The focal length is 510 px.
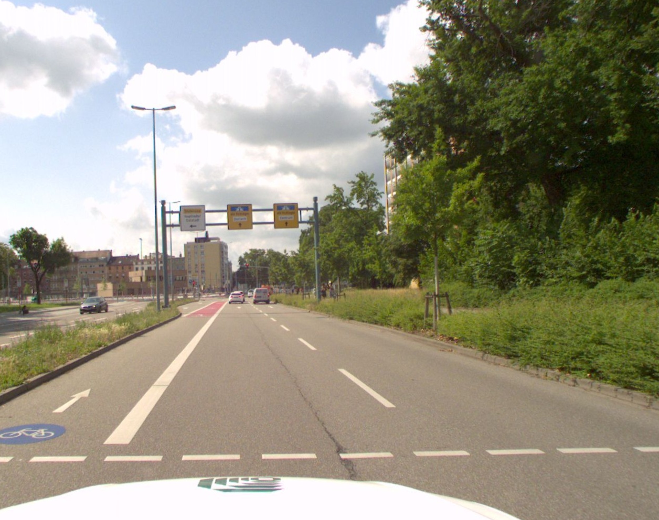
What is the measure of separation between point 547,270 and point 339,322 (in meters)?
8.21

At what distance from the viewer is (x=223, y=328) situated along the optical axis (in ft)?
62.5

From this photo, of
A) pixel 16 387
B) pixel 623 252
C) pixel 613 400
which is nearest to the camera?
pixel 16 387

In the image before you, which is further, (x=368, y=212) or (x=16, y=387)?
(x=368, y=212)

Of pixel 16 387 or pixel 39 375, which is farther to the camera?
pixel 39 375

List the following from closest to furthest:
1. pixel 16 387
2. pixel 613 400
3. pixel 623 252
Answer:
pixel 16 387 → pixel 613 400 → pixel 623 252

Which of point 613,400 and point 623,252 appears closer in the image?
point 613,400

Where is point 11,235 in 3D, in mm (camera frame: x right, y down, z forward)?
(-43122, -3426, 62091)

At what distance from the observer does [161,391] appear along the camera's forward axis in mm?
6989

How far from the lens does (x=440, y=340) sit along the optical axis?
1360 cm

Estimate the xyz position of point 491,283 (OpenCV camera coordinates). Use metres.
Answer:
(7.24, 1.16, 25.77)

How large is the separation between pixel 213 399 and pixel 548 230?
67.6 ft

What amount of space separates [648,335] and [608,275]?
40.5ft

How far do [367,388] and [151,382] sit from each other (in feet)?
11.0

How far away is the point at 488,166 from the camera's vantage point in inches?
1070

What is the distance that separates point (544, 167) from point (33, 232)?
63.3 meters

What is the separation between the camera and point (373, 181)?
218 ft

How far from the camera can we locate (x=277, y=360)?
1053cm

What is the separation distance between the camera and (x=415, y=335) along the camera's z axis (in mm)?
14920

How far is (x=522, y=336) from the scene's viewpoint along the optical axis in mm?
9845

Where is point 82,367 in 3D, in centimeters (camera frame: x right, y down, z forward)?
(-477, 205, 898)

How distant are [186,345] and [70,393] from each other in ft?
20.8

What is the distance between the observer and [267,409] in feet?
20.3
